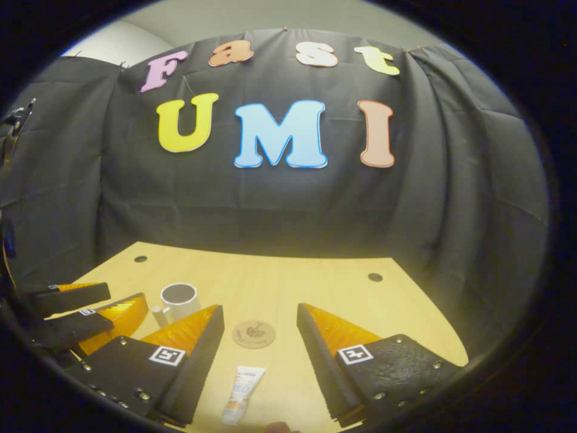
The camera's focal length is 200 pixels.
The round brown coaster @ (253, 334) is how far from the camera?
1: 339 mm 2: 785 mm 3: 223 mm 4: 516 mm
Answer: 1
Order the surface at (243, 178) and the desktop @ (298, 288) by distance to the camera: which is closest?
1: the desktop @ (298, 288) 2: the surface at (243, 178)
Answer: 1
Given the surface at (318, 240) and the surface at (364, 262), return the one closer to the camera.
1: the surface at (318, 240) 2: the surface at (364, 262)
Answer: 2
